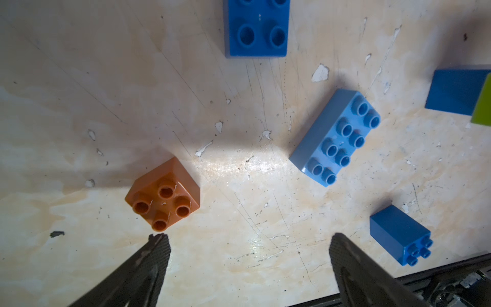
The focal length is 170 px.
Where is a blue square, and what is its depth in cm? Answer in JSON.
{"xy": [348, 117], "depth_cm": 11.8}
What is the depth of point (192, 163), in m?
0.121
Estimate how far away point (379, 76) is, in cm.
13.5
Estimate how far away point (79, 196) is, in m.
0.110
